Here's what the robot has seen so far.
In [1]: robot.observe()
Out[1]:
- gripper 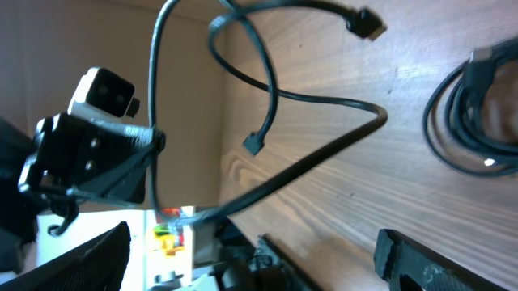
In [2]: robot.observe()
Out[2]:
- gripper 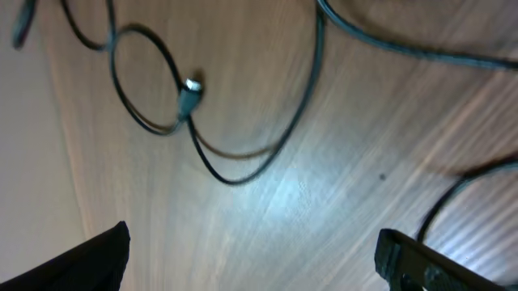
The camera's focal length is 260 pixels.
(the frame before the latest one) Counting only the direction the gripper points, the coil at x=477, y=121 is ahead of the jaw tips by 15.3 cm.
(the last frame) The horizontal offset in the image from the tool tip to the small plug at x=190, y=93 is 6.8 cm left.
